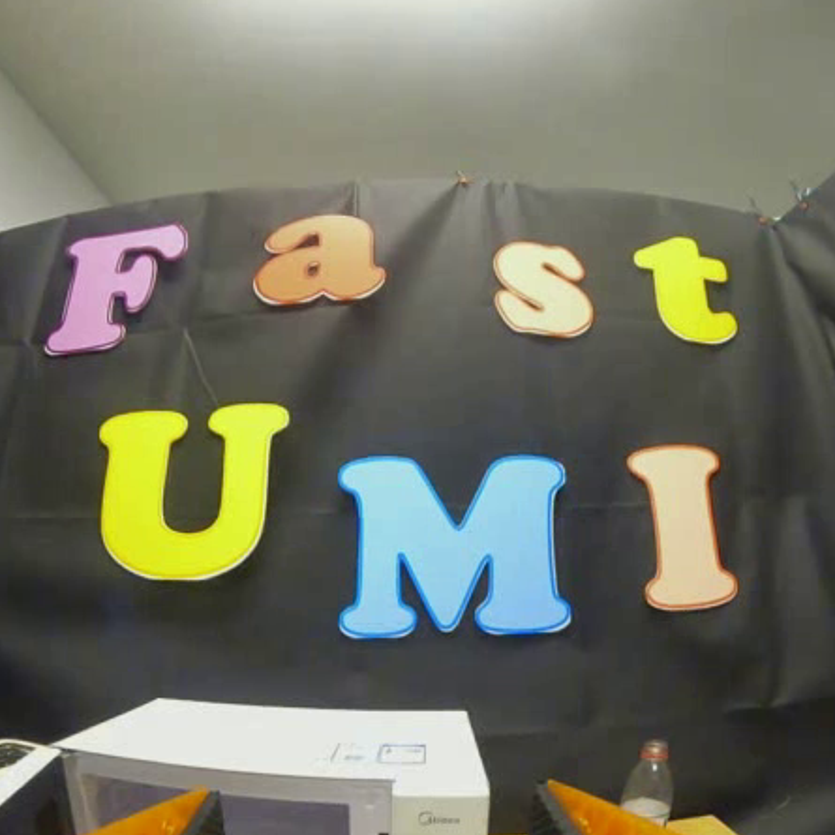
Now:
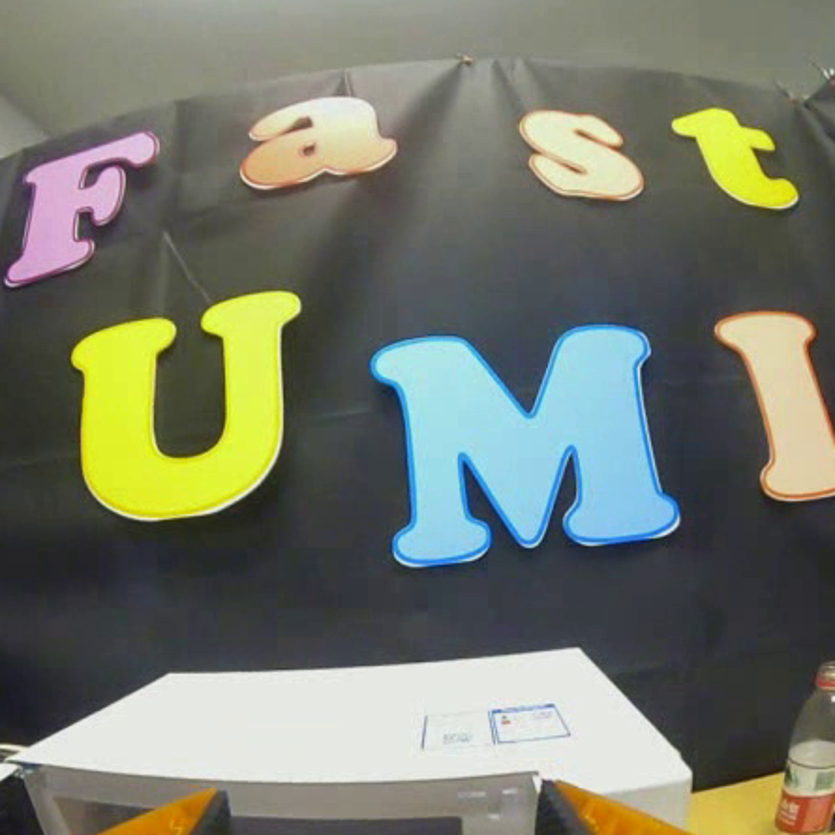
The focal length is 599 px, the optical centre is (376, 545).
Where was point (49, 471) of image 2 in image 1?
[72, 527]
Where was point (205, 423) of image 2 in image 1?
[204, 506]
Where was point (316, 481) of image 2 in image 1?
[285, 562]
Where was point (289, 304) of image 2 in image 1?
[280, 417]
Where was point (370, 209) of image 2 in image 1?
[356, 330]
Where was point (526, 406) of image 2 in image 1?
[456, 519]
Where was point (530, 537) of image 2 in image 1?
[447, 623]
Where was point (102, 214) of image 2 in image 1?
[133, 302]
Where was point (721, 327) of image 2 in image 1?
[634, 458]
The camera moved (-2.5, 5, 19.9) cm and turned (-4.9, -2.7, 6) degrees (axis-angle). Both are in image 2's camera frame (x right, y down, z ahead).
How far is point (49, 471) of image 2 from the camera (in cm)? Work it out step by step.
Same point in image 1: (72, 527)
Lens distortion: too large to triangulate
Depth ≈ 71.0 cm
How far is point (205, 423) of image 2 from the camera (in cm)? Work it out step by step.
Same point in image 1: (204, 506)
Lens distortion: too large to triangulate
Depth ≈ 70.1 cm
